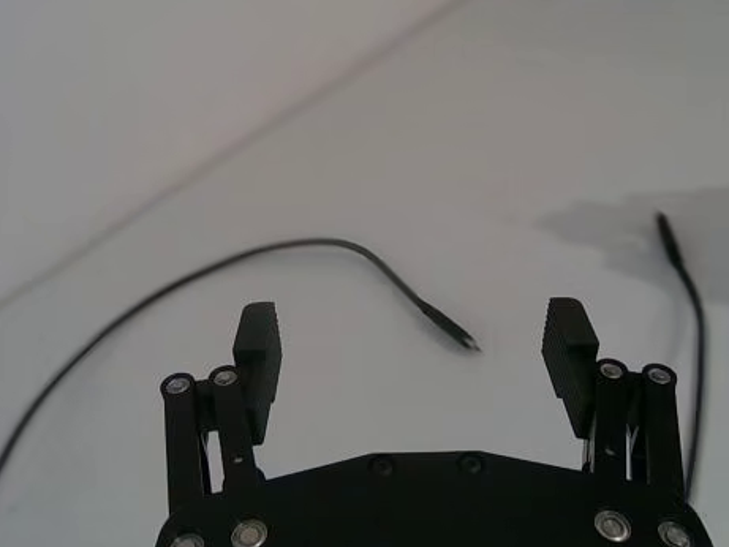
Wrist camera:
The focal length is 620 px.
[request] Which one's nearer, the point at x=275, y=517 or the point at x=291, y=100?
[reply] point at x=275, y=517
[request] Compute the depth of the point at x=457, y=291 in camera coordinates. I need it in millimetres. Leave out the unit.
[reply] 358
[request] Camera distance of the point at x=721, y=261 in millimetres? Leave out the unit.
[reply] 330
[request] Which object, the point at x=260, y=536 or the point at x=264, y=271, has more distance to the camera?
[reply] point at x=264, y=271
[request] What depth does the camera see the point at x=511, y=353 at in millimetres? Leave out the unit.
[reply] 319
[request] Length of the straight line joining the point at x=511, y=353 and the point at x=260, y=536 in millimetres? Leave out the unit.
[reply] 235
